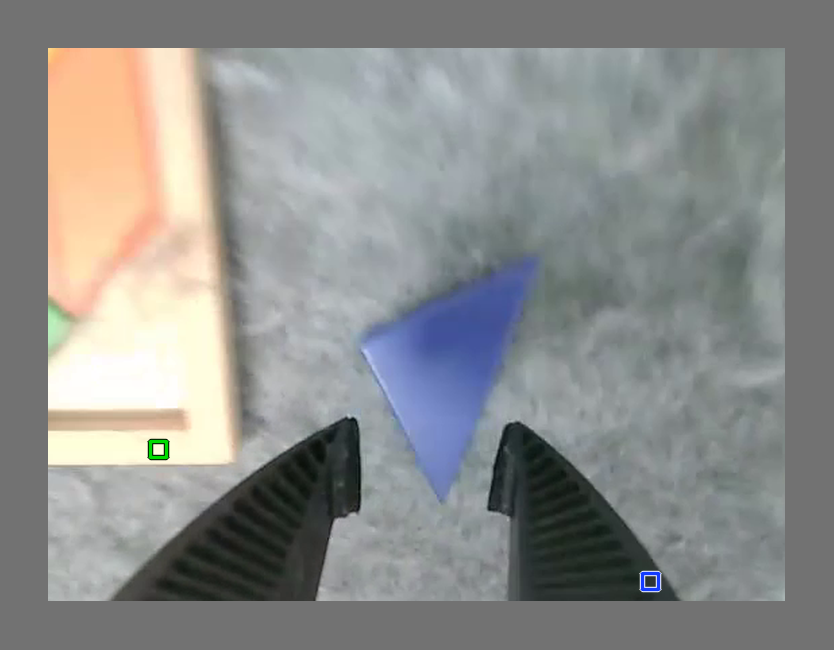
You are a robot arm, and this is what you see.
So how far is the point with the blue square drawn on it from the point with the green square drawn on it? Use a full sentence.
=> The 3D distance between the point with the blue square drawn on it and the point with the green square drawn on it comes to 120 millimetres.
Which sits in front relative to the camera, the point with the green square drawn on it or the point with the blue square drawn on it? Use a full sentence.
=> In the comparison between the point with the green square drawn on it and the point with the blue square drawn on it, the closer to the camera is the point with the blue square drawn on it.
